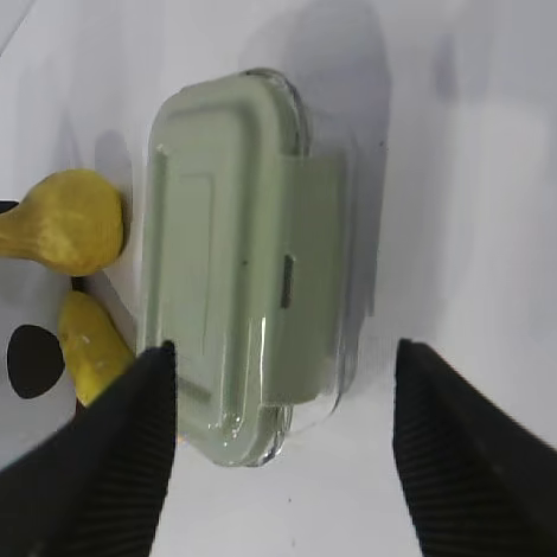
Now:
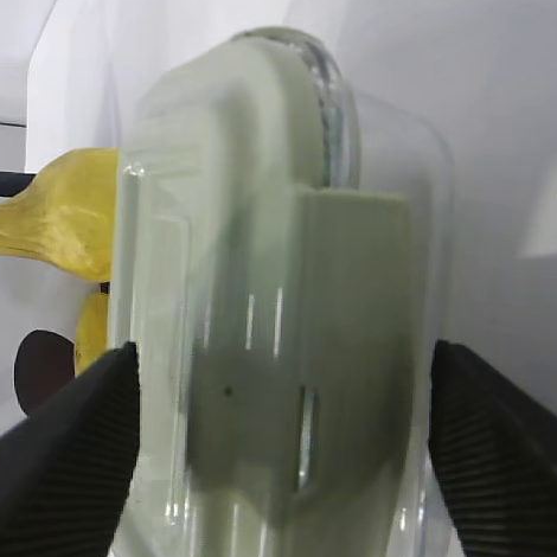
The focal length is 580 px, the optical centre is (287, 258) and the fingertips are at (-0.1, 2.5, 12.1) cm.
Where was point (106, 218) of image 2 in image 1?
[89, 219]
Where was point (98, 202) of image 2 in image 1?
[82, 207]
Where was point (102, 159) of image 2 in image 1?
[83, 175]
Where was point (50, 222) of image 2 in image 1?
[44, 225]
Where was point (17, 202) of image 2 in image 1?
[15, 212]
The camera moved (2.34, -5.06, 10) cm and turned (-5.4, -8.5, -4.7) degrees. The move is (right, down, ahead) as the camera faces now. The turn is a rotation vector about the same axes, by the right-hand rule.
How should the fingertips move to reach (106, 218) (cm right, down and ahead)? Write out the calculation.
Match in image 1: (89, 219)
Lens distortion: small
With the camera's turn undone = (89, 219) rotated by (5.4, 8.5, 4.7) degrees = (185, 154)
Parallax in x = 185 - 106 = 79 px
Pixels from centre = 185 - 287 = -102 px
Depth = (focal length × move right - pixels from centre × move ahead) / parallax = (580 × 2.34 - (-102) × 10) / 79 = (1357.2 - (-1020)) / 79 = 2377.2 / 79 = 30.1 cm
Right of the camera = (x - centre x) × depth / focal length = (106 - 287) × 30.1 / 580 = -9.4 cm
Down from the camera = (y - centre y) × depth / focal length = (218 - 258) × 30.1 / 580 = -2.1 cm
Offset = (right, down, depth) - fingertips = (-9.4, -2.1, 30.1) - (-0.1, 2.5, 12.1) = (-9.3, -4.6, 18.0) cm
Between the fingers? no
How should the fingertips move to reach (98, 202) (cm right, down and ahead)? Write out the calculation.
Match in image 1: (82, 207)
Lens distortion: small
With the camera's turn undone = (82, 207) rotated by (5.4, 8.5, 4.7) degrees = (179, 142)
Parallax in x = 179 - 98 = 81 px
Pixels from centre = 179 - 287 = -108 px
Depth = (focal length × move right - pixels from centre × move ahead) / parallax = (580 × 2.34 - (-108) × 10) / 81 = (1357.2 - (-1080)) / 81 = 2437.2 / 81 = 30.1 cm
Right of the camera = (x - centre x) × depth / focal length = (98 - 287) × 30.1 / 580 = -9.8 cm
Down from the camera = (y - centre y) × depth / focal length = (202 - 258) × 30.1 / 580 = -2.9 cm
Offset = (right, down, depth) - fingertips = (-9.8, -2.9, 30.1) - (-0.1, 2.5, 12.1) = (-9.7, -5.4, 18.0) cm
Between the fingers? no
